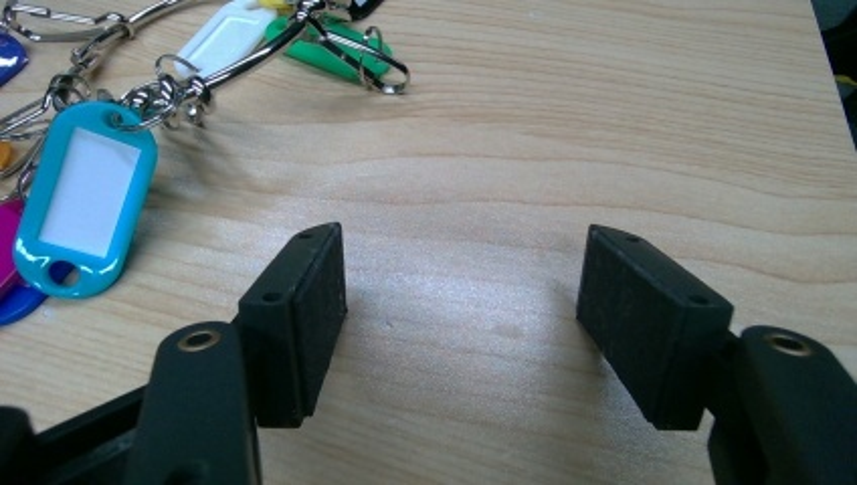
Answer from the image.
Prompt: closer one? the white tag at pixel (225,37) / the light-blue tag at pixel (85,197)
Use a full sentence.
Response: Between the white tag at pixel (225,37) and the light-blue tag at pixel (85,197), the one more in the foreground is the light-blue tag.

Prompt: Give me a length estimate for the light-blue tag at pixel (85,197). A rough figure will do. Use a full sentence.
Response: The longest measurement of the light-blue tag at pixel (85,197) is around 2 in.

